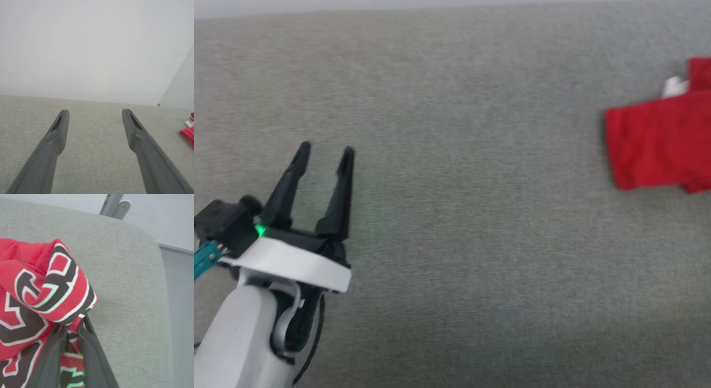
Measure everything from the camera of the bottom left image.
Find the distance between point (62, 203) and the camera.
401 mm
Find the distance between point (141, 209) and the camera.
537 mm
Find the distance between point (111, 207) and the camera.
483 mm
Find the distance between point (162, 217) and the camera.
590 mm
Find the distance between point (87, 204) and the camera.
428 mm
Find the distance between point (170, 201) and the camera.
522 mm
